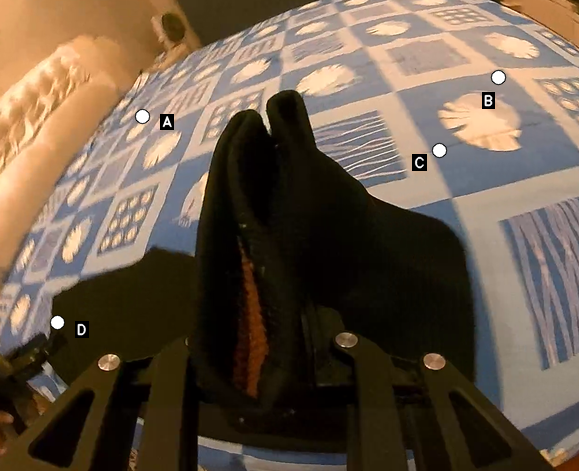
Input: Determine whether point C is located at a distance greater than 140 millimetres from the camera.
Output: yes
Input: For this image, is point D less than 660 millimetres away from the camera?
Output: yes
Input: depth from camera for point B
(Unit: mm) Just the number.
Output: 350
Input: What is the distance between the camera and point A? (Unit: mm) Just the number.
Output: 978
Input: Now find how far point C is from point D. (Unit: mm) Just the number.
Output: 709
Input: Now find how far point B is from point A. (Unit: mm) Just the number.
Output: 1176
